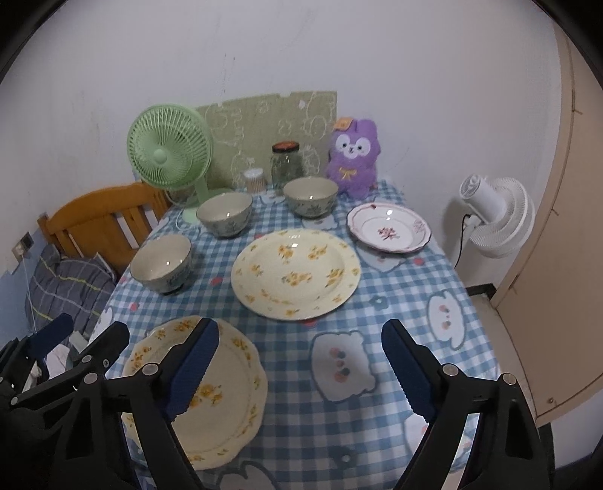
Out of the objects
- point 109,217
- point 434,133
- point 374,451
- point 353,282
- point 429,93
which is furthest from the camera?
point 109,217

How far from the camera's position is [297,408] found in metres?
0.23

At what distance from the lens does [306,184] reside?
0.54 meters

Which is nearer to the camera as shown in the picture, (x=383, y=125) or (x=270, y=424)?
(x=270, y=424)

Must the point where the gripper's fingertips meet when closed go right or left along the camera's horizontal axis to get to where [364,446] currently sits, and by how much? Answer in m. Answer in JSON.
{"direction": "right", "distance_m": 0.071}

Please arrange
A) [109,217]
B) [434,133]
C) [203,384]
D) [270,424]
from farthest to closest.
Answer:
1. [109,217]
2. [434,133]
3. [203,384]
4. [270,424]

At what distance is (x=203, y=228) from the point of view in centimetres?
53.9

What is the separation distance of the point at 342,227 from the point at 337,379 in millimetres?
322

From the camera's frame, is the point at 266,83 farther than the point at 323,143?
No

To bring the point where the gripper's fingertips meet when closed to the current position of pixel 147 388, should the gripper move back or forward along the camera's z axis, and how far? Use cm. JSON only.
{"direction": "back", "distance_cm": 7.2}

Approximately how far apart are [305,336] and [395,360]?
0.23m

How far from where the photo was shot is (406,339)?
8.6cm

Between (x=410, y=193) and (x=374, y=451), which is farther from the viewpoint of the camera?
(x=410, y=193)

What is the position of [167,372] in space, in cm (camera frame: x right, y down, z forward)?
(-4.7, 4.1, 6.6)

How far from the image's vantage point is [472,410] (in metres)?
0.05

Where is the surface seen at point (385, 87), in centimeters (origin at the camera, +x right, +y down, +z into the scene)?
(23.7, -47.3, 48.1)

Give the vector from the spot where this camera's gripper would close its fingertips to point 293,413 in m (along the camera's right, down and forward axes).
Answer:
(-0.008, 0.144, 0.099)

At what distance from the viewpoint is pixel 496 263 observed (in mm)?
952

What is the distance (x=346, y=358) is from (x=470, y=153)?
79.2 cm

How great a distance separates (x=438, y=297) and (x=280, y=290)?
26.3cm

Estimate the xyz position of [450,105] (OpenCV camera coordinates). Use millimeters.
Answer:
(466, -474, 487)

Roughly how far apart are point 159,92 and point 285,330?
71.3cm

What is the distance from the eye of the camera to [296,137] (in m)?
0.59

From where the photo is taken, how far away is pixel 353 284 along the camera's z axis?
0.33 metres

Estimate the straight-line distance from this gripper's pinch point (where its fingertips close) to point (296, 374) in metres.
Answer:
0.18

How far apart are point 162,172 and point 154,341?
352mm

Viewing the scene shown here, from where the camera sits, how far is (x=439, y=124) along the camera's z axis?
21.14 inches
